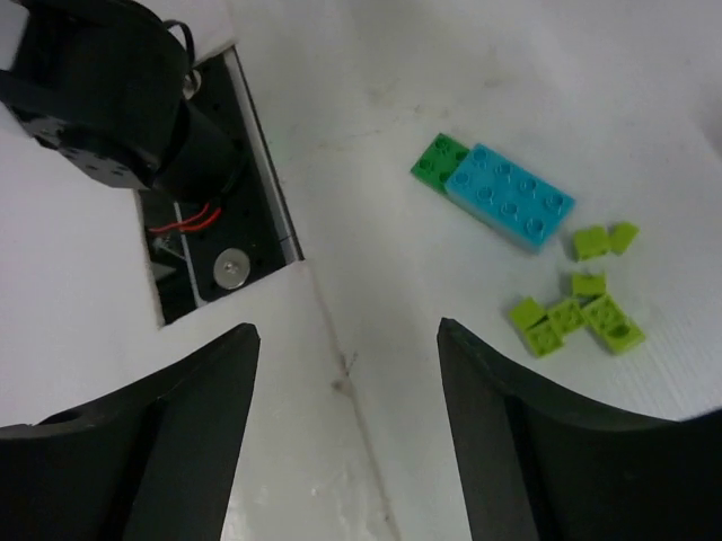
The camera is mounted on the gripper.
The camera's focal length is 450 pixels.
Prompt: Would turning the camera to the left make the cyan brick at 510,196 drift toward the edge of the frame?
Response: yes

Prompt: A hand reaching in from which edge of the photo is less likely to knock the cyan brick at 510,196, left or right?
Response: left

